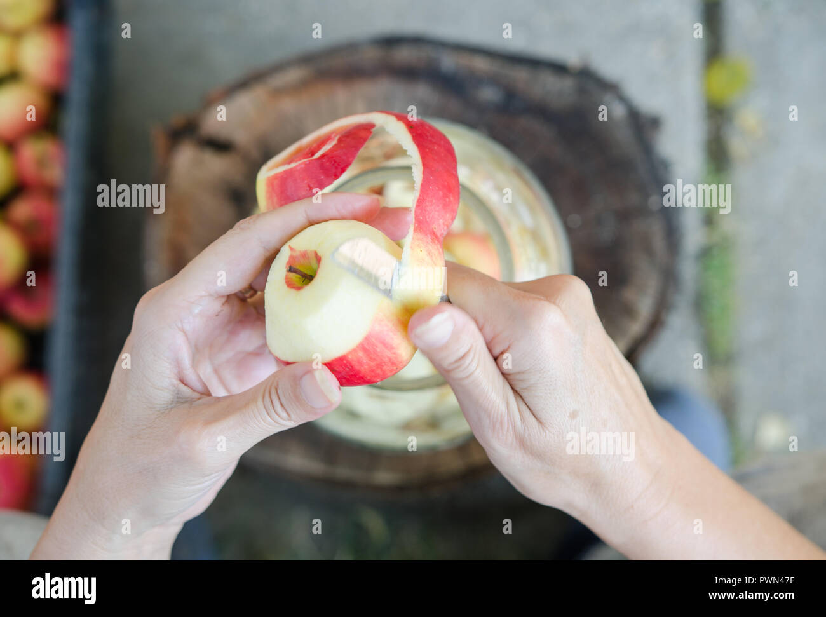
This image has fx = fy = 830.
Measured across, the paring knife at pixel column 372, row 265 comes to 0.017 meters.
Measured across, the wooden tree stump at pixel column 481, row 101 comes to 0.319 meters.
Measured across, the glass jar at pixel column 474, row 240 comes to 0.154 meters.
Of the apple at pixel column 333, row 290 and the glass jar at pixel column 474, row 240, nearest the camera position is the apple.
